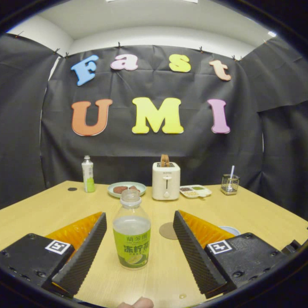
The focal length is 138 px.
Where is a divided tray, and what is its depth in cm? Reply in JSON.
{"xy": [194, 191], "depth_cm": 67.2}
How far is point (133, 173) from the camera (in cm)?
91.6
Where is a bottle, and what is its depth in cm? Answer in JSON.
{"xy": [132, 231], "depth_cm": 16.5}
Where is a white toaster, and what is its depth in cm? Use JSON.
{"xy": [165, 181], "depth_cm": 59.5}
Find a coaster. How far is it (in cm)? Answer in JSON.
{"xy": [168, 231], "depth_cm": 33.2}
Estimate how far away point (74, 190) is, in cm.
71.1
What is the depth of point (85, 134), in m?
0.908
